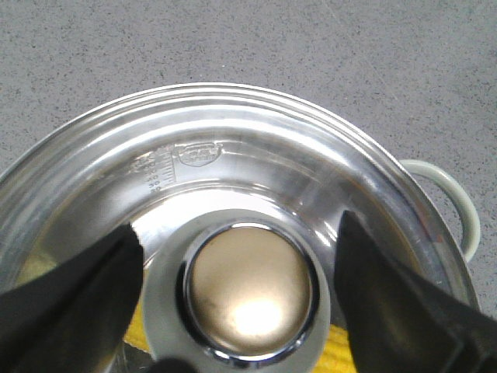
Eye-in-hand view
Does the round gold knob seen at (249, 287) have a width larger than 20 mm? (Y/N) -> Y.
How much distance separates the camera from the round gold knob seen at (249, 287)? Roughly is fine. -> Depth: 12 cm.
